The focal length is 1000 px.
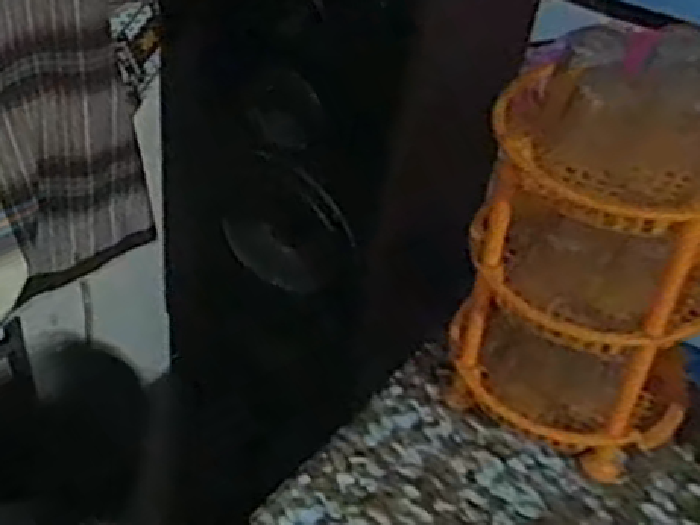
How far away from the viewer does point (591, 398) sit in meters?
1.07

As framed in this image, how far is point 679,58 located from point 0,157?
0.59 meters

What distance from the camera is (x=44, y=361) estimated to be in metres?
1.20

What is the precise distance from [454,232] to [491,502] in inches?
10.42

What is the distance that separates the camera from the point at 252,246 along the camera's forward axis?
3.938 ft

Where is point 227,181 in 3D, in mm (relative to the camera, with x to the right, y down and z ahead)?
(-149, -96, 1181)

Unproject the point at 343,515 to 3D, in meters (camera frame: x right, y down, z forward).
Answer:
(-0.013, 0.242, 0.989)

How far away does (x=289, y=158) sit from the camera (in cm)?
110.0

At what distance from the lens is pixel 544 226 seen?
0.96m

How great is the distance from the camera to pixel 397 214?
106.1cm

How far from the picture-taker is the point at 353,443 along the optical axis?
3.444ft

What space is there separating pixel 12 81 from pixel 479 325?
515 millimetres

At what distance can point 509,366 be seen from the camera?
1.10 m

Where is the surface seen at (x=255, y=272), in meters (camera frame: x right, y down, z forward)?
(-0.118, 0.012, 1.211)

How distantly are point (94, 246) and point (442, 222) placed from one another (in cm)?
35.2

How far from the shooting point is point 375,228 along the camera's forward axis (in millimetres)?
1082
